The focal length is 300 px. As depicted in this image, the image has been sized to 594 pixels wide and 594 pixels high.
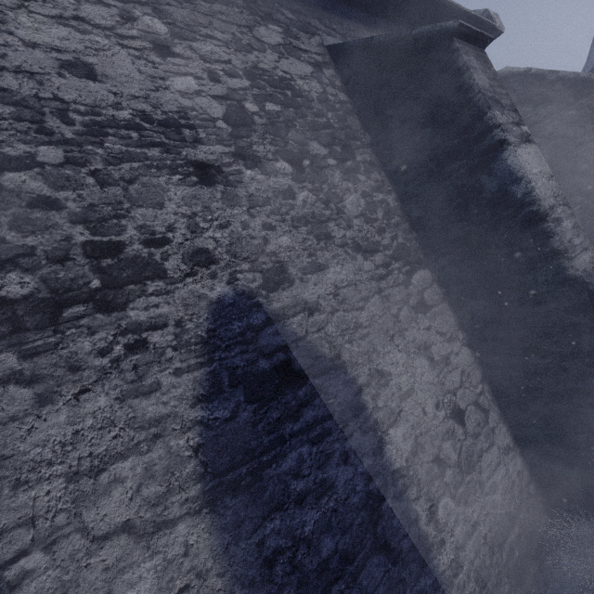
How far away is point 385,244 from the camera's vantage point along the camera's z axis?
2.99 meters

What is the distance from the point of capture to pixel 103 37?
2.17 m

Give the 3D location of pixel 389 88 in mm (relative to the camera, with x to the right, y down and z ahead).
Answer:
(969, -2186, 3115)

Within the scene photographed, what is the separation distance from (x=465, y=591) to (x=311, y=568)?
4.54 ft

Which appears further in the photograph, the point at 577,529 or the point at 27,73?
the point at 577,529

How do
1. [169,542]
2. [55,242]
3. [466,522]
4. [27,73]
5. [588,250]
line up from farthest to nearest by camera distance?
[588,250] → [466,522] → [27,73] → [55,242] → [169,542]

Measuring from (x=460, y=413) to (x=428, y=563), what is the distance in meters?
1.20

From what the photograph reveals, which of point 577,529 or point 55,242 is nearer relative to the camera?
point 55,242

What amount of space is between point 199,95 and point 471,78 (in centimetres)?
231

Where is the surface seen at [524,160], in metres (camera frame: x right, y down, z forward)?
(1.91, -1.15, 2.49)

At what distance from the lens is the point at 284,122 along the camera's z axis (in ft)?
9.27

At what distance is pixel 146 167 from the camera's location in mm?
2023

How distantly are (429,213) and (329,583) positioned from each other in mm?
3181

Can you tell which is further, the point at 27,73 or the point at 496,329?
the point at 496,329

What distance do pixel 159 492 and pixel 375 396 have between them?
1584 mm

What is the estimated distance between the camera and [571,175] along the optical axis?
5.54 meters

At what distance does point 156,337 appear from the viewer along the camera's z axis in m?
1.73

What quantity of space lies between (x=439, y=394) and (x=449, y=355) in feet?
1.45

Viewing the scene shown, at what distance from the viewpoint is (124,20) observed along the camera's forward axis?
2.31 metres

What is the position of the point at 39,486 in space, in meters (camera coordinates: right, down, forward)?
(-1.15, 0.85, 1.32)

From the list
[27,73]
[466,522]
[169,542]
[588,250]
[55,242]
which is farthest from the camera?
[588,250]

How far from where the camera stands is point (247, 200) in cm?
234

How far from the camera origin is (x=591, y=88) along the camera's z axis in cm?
532
